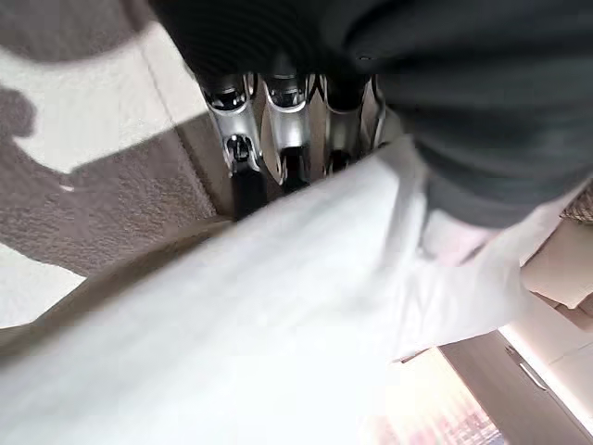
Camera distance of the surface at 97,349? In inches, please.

Approximately 3.0 inches.

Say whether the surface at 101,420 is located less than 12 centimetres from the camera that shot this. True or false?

true

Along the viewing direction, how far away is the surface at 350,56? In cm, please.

Roughly 6.8 centimetres from the viewpoint.

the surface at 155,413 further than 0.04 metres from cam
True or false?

true

